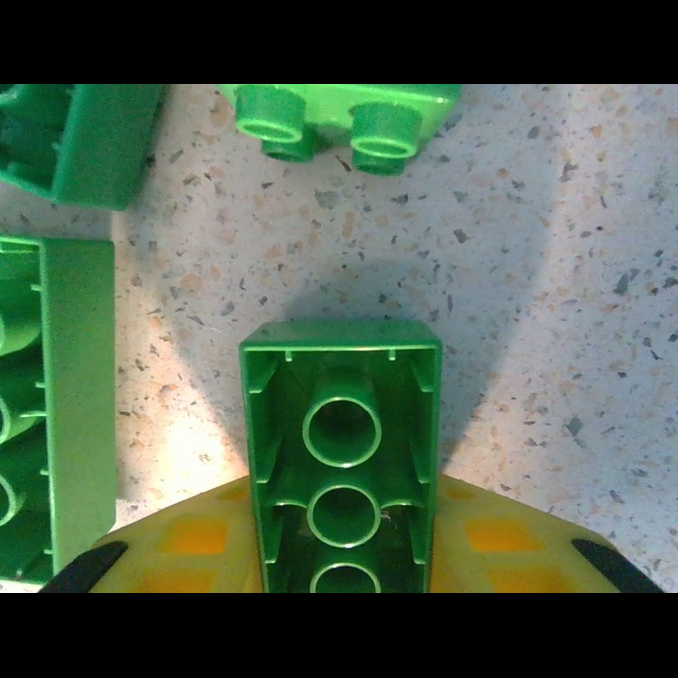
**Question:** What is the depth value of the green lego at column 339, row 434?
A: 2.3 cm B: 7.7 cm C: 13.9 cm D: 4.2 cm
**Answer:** B

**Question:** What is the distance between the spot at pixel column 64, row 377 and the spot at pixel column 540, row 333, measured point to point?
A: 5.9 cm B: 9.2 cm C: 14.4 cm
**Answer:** B

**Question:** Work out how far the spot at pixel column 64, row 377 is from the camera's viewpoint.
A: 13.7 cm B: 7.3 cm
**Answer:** B

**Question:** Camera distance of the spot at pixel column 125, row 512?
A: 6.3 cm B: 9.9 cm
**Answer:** B

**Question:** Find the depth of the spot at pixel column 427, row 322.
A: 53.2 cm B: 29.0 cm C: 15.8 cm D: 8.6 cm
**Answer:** D

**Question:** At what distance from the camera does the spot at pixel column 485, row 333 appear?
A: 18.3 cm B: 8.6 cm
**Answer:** B

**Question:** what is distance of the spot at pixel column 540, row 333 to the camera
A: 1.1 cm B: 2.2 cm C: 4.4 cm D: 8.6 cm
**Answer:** D

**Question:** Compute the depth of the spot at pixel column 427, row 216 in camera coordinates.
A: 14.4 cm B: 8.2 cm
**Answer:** B

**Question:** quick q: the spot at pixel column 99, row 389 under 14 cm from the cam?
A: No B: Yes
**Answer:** B

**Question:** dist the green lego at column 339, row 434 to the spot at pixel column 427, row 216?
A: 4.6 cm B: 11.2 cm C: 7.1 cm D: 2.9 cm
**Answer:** A

